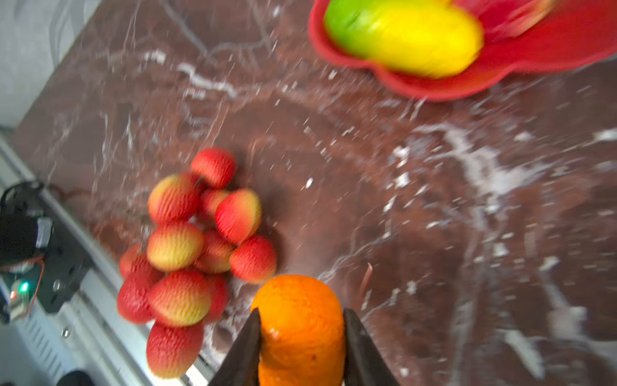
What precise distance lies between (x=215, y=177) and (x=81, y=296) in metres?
0.224

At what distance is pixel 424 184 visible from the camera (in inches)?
7.29

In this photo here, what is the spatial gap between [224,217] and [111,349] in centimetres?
19.8

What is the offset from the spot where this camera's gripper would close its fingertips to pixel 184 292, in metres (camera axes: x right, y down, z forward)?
(-0.076, 0.011, 0.052)

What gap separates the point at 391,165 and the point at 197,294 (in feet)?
0.598

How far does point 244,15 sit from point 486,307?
1.269ft

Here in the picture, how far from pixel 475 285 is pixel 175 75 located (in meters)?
0.396

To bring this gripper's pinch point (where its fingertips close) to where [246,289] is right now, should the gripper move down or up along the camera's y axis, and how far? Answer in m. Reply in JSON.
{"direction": "down", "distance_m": 0.033}

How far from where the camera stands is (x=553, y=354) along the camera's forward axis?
14.2 cm

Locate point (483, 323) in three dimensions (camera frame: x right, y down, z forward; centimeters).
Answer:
(13.0, 8.6, 15.4)

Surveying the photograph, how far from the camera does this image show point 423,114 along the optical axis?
199 mm

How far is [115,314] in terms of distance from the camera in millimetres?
236

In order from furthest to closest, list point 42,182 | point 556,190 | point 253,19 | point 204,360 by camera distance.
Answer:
1. point 42,182
2. point 253,19
3. point 204,360
4. point 556,190

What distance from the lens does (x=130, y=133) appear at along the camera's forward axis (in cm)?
29.7

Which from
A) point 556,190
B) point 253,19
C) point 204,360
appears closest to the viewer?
point 556,190

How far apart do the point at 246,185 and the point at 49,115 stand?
1.313ft

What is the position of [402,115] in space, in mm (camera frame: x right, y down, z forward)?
(95, -68, 203)

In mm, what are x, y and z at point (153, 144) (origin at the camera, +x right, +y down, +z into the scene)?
(-188, -59, 280)

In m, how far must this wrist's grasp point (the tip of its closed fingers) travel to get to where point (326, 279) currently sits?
0.099

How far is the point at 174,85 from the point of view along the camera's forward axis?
0.296 metres

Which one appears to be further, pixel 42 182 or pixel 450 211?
pixel 42 182

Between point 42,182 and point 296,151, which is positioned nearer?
point 296,151

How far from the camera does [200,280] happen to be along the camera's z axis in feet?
0.523

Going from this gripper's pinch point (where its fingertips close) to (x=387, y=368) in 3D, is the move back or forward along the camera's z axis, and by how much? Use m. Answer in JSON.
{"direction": "back", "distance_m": 0.032}

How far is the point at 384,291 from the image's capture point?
175mm

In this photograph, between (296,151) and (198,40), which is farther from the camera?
(198,40)

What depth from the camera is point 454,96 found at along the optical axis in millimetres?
144
